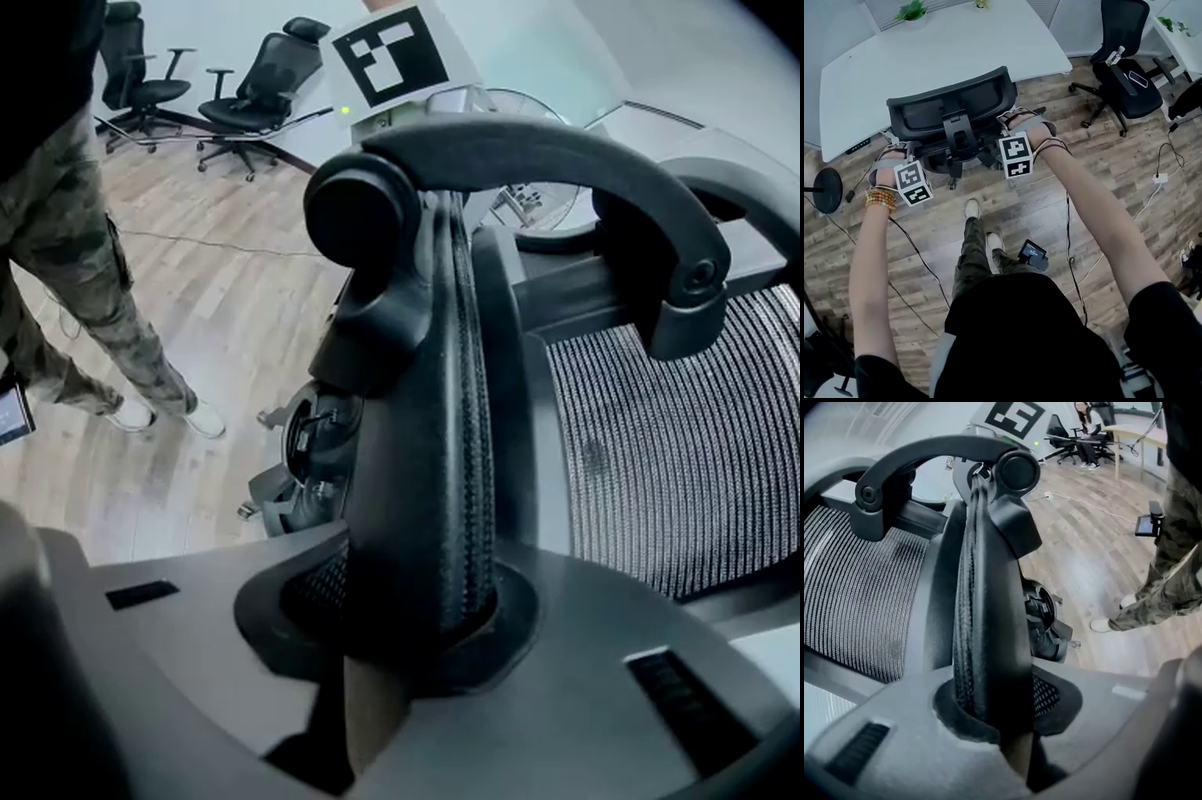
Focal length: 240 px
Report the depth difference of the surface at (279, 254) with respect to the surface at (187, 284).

about 337 mm

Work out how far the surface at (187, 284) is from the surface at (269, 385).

about 641 mm

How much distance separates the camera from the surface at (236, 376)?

about 871 mm

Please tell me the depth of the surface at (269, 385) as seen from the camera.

about 951 mm

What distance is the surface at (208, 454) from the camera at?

about 732 mm

